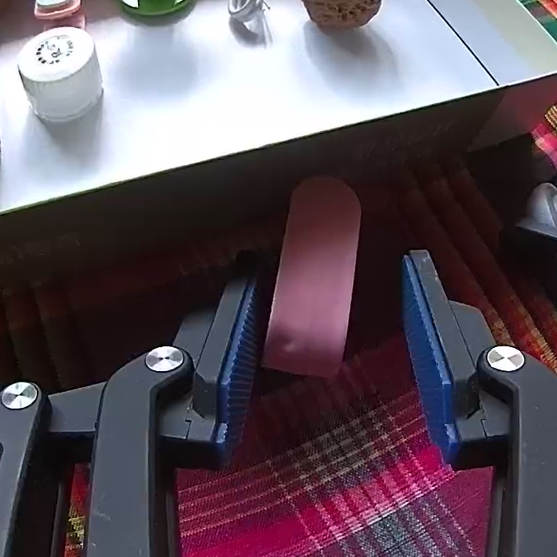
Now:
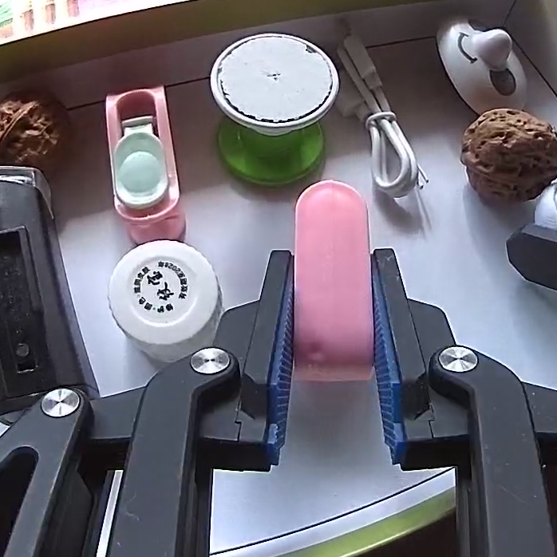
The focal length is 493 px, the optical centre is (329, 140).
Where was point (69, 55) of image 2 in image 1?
out of view
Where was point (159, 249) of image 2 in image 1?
[59, 31]
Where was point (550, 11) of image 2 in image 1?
out of view
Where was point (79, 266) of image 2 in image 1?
[3, 66]
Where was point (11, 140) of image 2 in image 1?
out of view
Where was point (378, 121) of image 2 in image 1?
out of view
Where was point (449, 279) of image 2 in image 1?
[283, 76]
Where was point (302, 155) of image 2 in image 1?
out of view
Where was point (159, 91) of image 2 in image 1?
out of view
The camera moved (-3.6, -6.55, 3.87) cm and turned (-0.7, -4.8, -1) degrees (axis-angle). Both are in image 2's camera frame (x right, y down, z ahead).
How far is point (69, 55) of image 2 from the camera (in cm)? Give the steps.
Same point in image 1: out of view, so can't triangulate
Estimated depth ≈ 13.7 cm
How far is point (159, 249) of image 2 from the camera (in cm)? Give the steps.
Same point in image 1: (59, 31)
Lens distortion: too large to triangulate
Estimated depth ≈ 11.1 cm
